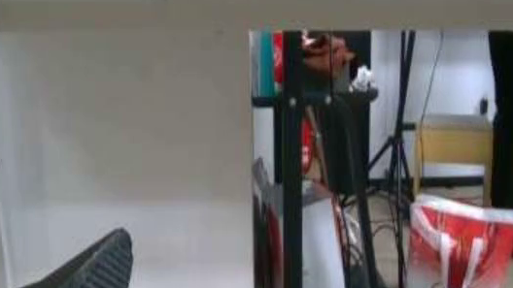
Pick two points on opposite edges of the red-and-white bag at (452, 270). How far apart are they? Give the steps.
True span: about 26.0 cm
Edges: (408, 264), (503, 277)
Span in the image = sqrt((503 - 408)^2 + (277 - 264)^2) = 96 px
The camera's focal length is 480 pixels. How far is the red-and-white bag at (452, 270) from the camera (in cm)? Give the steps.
Depth = focal length * true span / span in the image = 480 * 26.0 / 96 = 130.0 cm
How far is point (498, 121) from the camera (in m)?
2.018
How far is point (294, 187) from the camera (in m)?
0.998
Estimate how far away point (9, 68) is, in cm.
80.2
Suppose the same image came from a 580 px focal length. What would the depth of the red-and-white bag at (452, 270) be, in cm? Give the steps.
Depth = focal length * true span / span in the image = 580 * 26.0 / 96 = 157.1 cm
